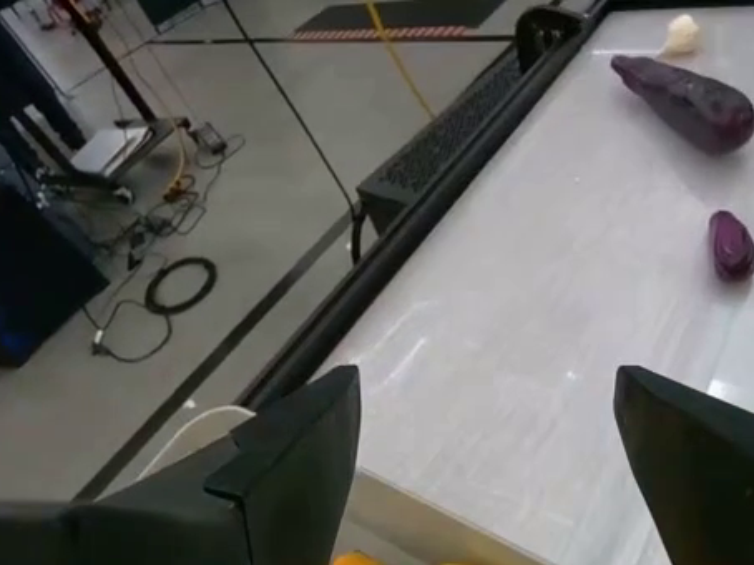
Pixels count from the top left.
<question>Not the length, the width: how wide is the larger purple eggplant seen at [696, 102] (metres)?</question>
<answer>Around 0.041m.</answer>
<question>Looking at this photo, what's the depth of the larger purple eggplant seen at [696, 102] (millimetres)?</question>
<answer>Around 386mm.</answer>
